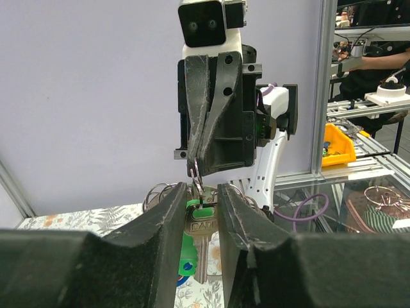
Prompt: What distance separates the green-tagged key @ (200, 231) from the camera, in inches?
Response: 6.3 inches

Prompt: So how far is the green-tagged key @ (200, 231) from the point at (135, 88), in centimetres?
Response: 62.9 centimetres

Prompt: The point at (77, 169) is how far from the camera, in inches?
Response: 32.6 inches

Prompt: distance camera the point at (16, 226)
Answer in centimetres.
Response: 84.2 centimetres

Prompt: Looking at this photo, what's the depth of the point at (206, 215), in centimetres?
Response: 15.8 centimetres

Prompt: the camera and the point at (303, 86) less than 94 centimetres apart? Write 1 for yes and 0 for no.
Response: 1

